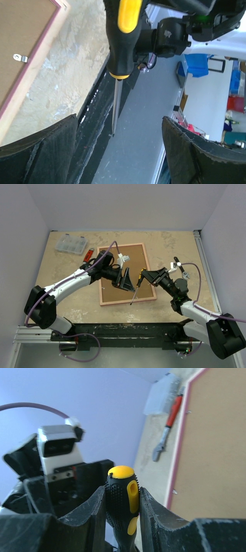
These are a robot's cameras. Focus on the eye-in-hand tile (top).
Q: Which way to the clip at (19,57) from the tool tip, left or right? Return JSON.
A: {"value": "left"}
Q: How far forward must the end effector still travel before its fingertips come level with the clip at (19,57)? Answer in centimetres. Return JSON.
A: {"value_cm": 10.5}
